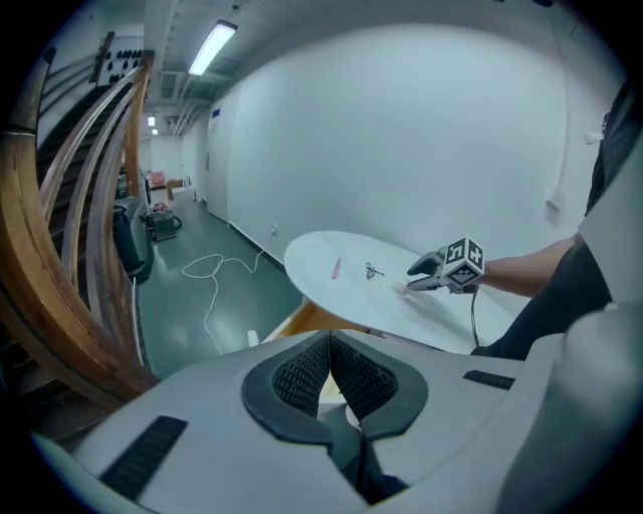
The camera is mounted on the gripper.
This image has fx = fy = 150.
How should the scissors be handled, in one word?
Carefully
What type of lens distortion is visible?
Wide-angle fisheye curvature
Which object, the point at (x=301, y=319) or the spot at (x=331, y=227), has more distance to the camera?
the spot at (x=331, y=227)
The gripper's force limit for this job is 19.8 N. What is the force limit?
The gripper's force limit is 19.8 N.
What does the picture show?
A fisheye view past dark gripper fingers shows a gloved hand with a patterned cube at a white table, with a wooden-railed staircase and a corridor to the left.
